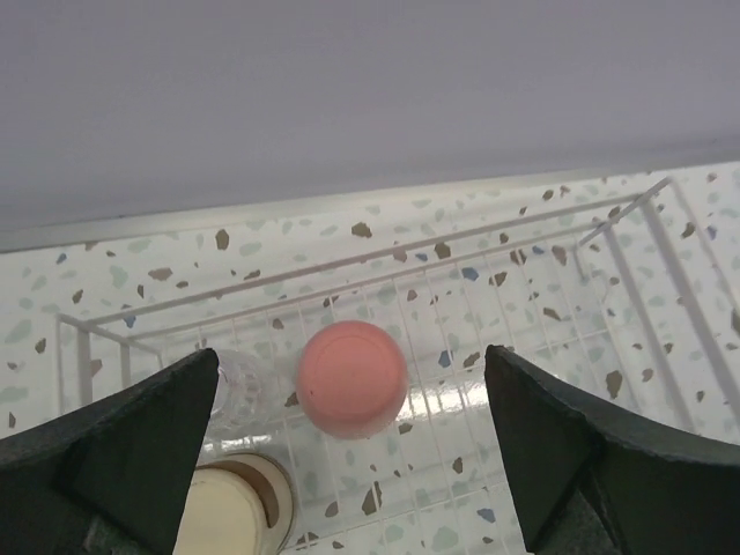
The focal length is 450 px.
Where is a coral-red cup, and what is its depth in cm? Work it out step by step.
Location: (353, 376)
Edges: (341, 437), (363, 323)
Size in the image = √((363 − 341)² + (437 − 323)²) = 116 px
Real size ≈ 6.0 cm
Distance from the camera = focal length × real size ÷ size in the image = 450 × 6.0 ÷ 116 = 23.3 cm
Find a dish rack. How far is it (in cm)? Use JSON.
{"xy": [550, 286], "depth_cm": 41.4}
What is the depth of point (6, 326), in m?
0.380
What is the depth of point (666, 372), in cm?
39.5
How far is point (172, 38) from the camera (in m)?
0.249
